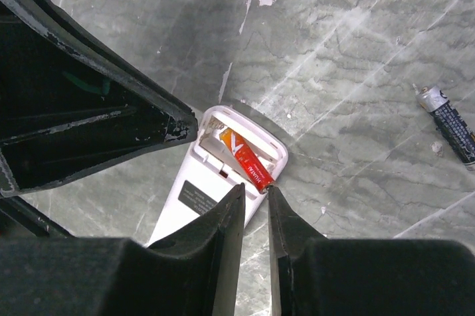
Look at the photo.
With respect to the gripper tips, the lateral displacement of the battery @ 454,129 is 8.7 centimeters to the right.
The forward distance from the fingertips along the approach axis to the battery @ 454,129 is 0.7 centimeters.
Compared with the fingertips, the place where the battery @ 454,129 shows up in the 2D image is higher.
